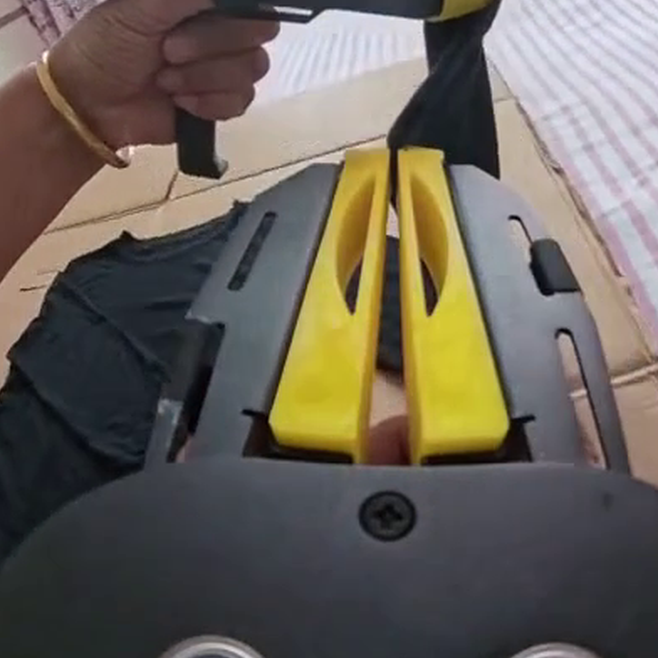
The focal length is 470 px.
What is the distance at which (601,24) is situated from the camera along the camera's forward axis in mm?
943

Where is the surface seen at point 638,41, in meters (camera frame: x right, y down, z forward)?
(0.770, -0.653, 0.840)

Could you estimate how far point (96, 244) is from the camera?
1.163 m

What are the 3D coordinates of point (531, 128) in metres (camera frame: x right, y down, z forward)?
(0.399, -0.374, 0.805)

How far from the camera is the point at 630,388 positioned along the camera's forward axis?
18.60 inches

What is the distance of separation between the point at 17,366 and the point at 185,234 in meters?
0.472

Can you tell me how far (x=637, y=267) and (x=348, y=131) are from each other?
0.720m

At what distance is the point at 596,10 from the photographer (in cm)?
99.2

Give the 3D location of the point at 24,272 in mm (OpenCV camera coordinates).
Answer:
(-868, -94, 1220)

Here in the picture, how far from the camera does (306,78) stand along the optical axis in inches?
54.19

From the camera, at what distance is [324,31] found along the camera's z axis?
161.4 cm

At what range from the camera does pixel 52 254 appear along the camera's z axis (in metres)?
1.226

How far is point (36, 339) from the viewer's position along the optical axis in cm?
96.7

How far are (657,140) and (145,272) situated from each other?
3.457ft

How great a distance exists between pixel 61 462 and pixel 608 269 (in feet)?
2.881

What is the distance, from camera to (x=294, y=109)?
120.1 cm

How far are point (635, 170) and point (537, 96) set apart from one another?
1.095 ft

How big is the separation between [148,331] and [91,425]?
19.7cm
